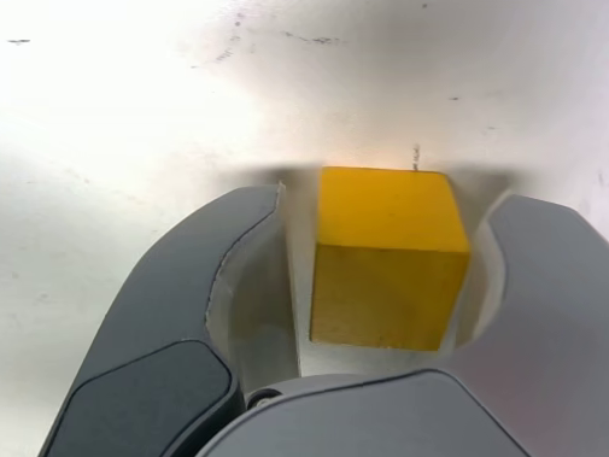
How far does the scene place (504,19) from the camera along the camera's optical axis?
4.91 inches

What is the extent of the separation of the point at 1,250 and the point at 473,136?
0.18 m

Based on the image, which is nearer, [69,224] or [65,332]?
[69,224]

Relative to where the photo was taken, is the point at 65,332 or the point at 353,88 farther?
the point at 65,332

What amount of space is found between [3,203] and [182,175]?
72 mm

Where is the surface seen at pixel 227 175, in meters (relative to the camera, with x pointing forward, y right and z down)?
(0.156, -0.026, -0.018)

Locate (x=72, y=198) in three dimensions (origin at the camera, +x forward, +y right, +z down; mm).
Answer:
(165, -83, -11)

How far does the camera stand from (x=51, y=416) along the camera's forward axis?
259 millimetres

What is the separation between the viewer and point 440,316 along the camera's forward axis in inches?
4.91

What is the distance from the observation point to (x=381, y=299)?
124mm

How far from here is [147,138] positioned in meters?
0.15

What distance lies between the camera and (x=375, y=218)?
12.5 cm

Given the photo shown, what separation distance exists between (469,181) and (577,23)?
2.01 inches

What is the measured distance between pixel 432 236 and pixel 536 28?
0.203ft

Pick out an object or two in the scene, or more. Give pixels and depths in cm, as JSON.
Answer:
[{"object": "small matte yellow cube", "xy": [388, 259], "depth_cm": 11.7}]

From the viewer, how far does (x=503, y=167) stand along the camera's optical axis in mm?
151

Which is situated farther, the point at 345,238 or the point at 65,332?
the point at 65,332

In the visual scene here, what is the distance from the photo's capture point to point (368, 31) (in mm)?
128
